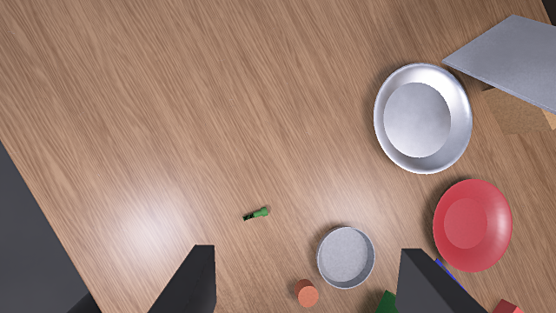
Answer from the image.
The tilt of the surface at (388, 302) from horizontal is 90 deg.
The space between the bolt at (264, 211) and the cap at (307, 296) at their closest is 0.106 m.
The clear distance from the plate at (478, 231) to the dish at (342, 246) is 0.097 m.
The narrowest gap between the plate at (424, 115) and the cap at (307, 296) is 0.209 m.
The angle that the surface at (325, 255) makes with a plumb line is 90 deg.
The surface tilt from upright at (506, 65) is 47 deg.
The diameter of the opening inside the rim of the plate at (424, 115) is 0.163 m.
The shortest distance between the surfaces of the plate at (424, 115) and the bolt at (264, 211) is 0.187 m.
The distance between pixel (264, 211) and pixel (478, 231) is 0.350 m.
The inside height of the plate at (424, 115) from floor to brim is 0.015 m.
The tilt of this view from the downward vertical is 10 deg.
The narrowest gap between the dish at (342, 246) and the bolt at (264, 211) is 0.084 m.
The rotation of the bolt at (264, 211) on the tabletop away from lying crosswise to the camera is 17 deg.
